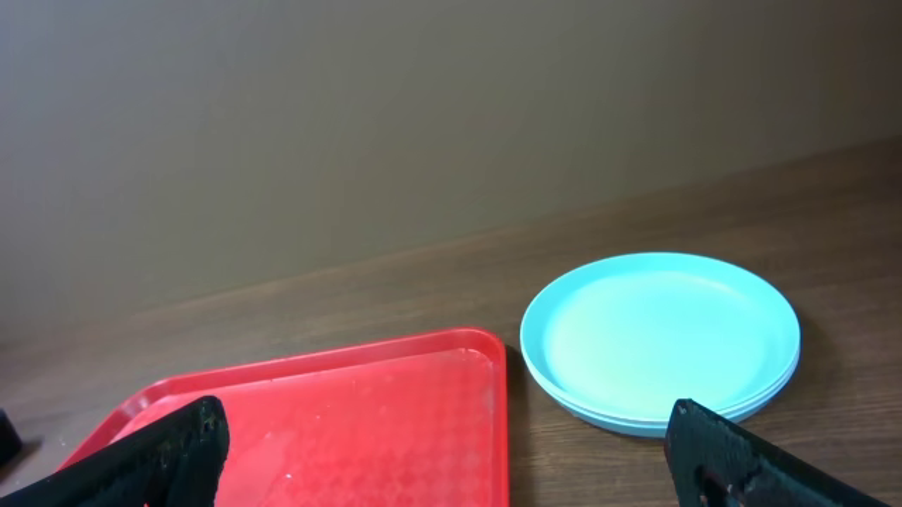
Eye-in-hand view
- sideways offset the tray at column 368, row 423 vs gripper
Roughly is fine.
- Left 0.07 metres
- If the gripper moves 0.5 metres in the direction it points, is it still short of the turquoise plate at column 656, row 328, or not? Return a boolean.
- False
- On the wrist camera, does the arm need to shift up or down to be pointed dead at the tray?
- Down
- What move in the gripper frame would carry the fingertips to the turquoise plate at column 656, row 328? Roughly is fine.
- Right 0.17 metres, down 0.14 metres and forward 0.24 metres
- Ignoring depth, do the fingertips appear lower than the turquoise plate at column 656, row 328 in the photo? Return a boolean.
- True
